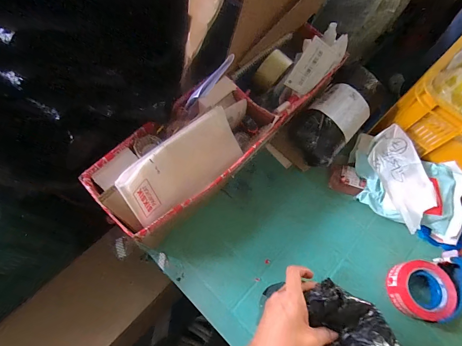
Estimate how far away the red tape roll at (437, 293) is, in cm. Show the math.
Endpoints: (386, 291), (458, 292)
Physical span ≈ 15.1 cm
Apparent span = √((458 - 386)² + (292 - 291)²) = 72 px
Focal length ≈ 270 px
Depth = focal length · physical span / apparent span = 270 · 15.1 / 72 = 56.6 cm
